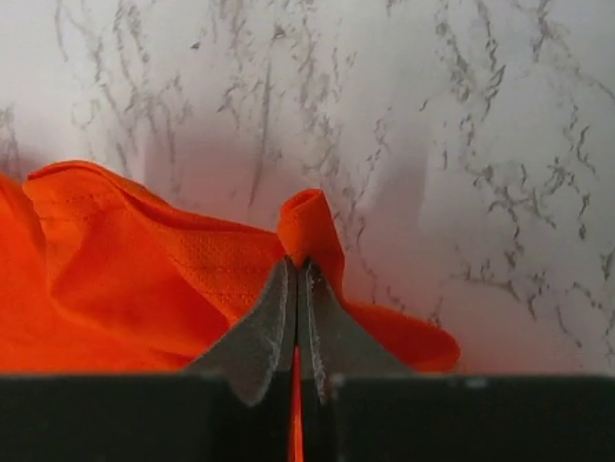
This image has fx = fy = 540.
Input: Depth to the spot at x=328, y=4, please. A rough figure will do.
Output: 7 in
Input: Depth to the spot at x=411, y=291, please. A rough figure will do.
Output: 7 in
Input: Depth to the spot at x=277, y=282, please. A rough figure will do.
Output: 5 in
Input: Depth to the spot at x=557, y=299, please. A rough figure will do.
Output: 6 in
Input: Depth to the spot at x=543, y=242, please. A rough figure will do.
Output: 6 in
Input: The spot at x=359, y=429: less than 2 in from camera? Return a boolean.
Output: true
